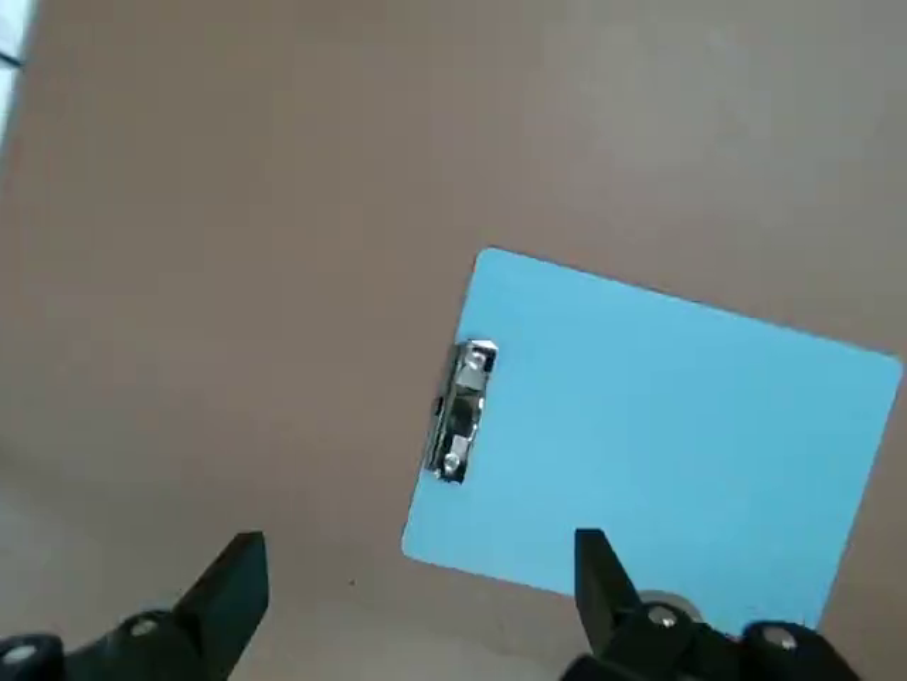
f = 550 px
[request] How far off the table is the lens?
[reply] Approx. 36.9 centimetres
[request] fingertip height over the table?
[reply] Approx. 21.9 centimetres
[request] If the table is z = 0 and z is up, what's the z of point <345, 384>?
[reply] Approx. 0.0 centimetres
